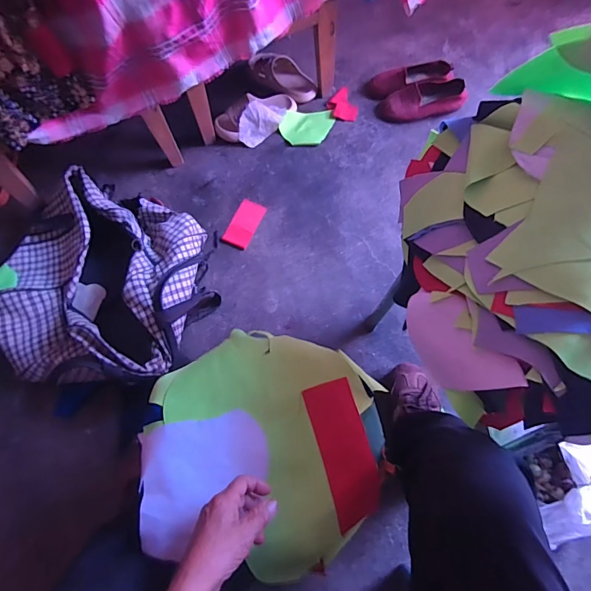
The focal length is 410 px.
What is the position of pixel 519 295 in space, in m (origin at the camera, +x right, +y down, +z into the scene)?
(0.210, 0.000, 0.385)

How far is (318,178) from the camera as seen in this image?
1011mm

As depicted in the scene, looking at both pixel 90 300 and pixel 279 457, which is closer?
pixel 279 457

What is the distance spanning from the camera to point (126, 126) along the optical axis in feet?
3.451

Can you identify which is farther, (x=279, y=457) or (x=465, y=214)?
(x=279, y=457)

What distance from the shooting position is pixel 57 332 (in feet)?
2.634

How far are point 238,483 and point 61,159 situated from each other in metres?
0.916

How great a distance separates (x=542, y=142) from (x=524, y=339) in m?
0.205

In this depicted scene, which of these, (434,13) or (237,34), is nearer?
(237,34)

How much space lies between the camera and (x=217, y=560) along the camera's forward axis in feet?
1.224

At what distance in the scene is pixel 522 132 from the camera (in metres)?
0.428

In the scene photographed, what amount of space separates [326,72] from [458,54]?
1.362 feet

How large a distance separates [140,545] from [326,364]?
0.318 m

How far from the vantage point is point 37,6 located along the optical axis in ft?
1.976

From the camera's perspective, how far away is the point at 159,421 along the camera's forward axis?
1.746 ft

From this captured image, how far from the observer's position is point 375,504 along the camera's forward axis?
1.691 ft

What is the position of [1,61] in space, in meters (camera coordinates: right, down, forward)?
(-0.456, -0.362, 0.640)

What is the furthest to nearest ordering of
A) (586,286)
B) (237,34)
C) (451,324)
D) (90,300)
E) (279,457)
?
1. (90,300)
2. (237,34)
3. (279,457)
4. (451,324)
5. (586,286)

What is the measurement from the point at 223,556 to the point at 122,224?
0.690 meters

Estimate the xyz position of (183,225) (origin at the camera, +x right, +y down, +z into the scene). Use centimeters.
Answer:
(-24.3, -15.2, 89.3)

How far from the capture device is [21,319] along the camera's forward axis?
2.645 ft

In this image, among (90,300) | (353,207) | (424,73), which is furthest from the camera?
(424,73)

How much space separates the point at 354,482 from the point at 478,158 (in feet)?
1.331
